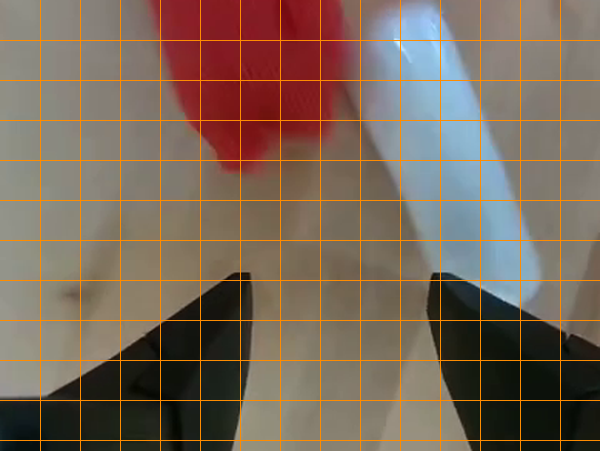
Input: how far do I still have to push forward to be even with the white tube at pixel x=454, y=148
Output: 3.3 cm.
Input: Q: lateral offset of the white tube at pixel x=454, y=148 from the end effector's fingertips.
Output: 2.8 cm to the right.
